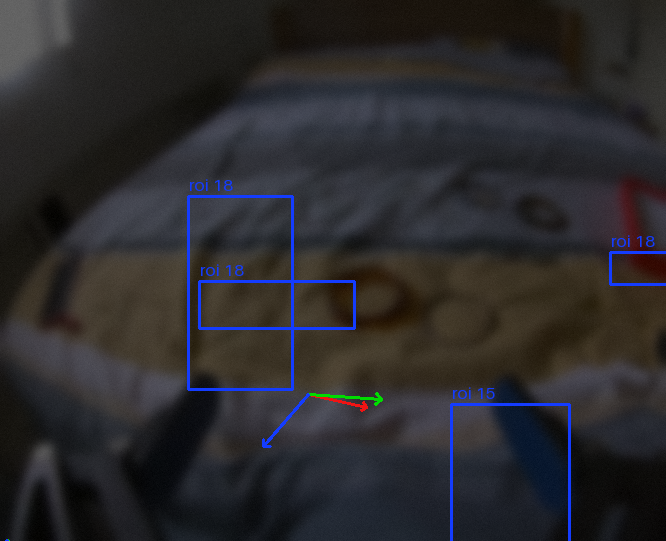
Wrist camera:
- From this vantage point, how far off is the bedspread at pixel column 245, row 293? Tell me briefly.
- Roughly 342 millimetres.
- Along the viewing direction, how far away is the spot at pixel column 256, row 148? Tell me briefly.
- 669 millimetres.
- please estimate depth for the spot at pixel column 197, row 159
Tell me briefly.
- About 688 millimetres from the camera.
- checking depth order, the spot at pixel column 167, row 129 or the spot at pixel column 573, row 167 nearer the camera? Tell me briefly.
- Should be the spot at pixel column 573, row 167.
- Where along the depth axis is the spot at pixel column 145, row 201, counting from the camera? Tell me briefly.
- Its depth is about 570 millimetres.
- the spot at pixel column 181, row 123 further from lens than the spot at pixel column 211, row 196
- yes
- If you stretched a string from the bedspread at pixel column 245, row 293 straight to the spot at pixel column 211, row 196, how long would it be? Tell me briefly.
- The distance is about 263 millimetres.
